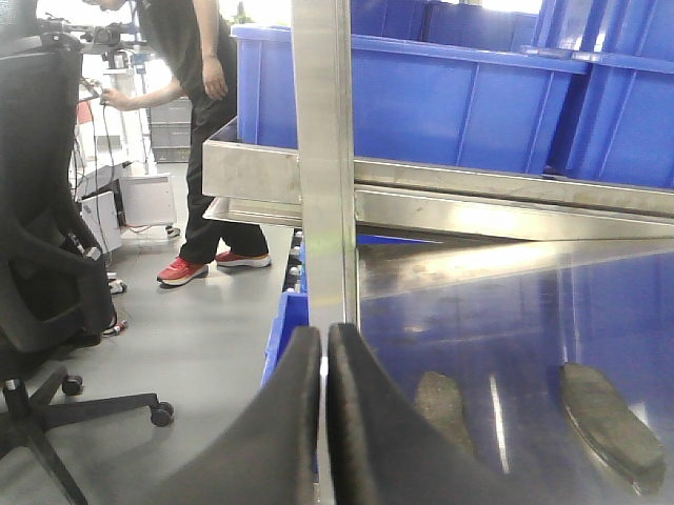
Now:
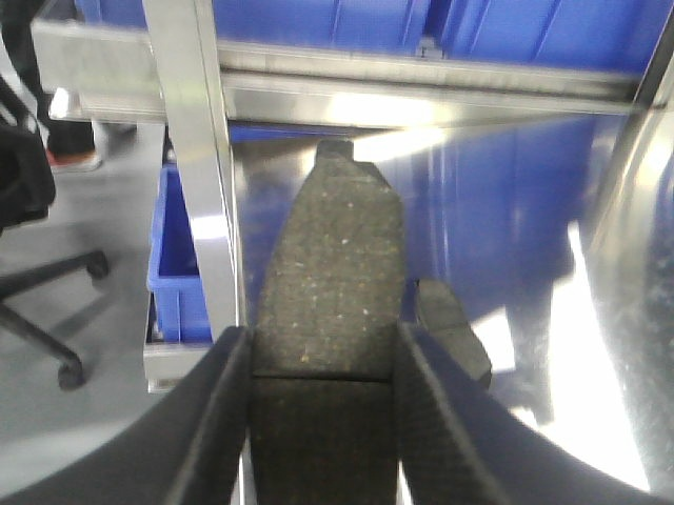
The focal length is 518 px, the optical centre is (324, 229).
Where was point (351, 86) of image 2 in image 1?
[476, 198]
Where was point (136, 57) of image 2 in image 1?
[283, 167]
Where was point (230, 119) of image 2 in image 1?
[358, 223]
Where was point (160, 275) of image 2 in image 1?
hidden
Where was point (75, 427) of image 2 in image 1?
out of view
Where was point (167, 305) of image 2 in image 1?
hidden
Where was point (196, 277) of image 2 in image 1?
hidden
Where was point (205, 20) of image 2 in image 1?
[347, 132]
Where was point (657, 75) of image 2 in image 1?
out of view
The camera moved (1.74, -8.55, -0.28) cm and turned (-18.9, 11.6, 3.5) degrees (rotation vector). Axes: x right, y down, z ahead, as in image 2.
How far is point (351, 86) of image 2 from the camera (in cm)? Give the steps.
Match in image 1: (476, 198)
Lens distortion: small
Without the rotation = (476, 198) rotated by (18.9, -11.6, -3.5) degrees = (366, 14)
Disparity in y = 14 − 86 = -72 px
Pixels from centre = 14 − 229 = -215 px
Depth = (focal length × move down − pixels from centre × move ahead) ÷ disparity = (518 × (-8.55) − (-215) × (-0.28)) ÷ (-72) = (-4428.9 − 60.2) ÷ (-72) = -4489.1 ÷ (-72) = 62.3 cm
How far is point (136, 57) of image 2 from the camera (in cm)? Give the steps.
Match in image 1: (283, 167)
Lens distortion: small
Without the rotation = (283, 167) rotated by (18.9, -11.6, -3.5) degrees = (153, -21)
Disparity in y = -21 − 57 = -78 px
Pixels from centre = -21 − 229 = -250 px
Depth = (focal length × move down − pixels from centre × move ahead) ÷ disparity = (518 × (-8.55) − (-250) × (-0.28)) ÷ (-78) = (-4428.9 − 70) ÷ (-78) = -4498.9 ÷ (-78) = 57.7 cm
